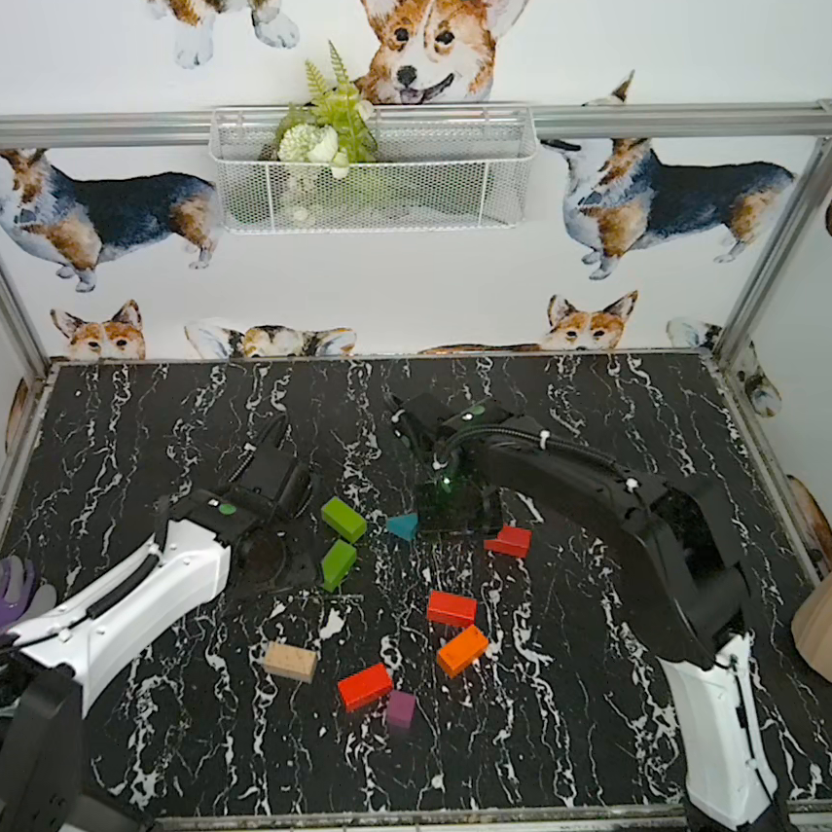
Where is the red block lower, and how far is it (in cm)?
(360, 690), 85.6 cm
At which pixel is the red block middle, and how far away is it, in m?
(446, 609), 0.923 m
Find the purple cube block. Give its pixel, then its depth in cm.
(403, 705), 86.2 cm
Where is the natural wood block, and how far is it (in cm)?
(294, 663), 87.7 cm
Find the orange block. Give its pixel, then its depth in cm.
(464, 651), 88.8 cm
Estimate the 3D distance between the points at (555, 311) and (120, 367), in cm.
74.5
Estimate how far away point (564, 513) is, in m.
0.628
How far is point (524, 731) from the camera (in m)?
0.853
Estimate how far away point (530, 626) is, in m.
0.933
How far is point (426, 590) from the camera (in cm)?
96.8
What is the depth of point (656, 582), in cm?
54.1
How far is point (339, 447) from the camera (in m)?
1.126
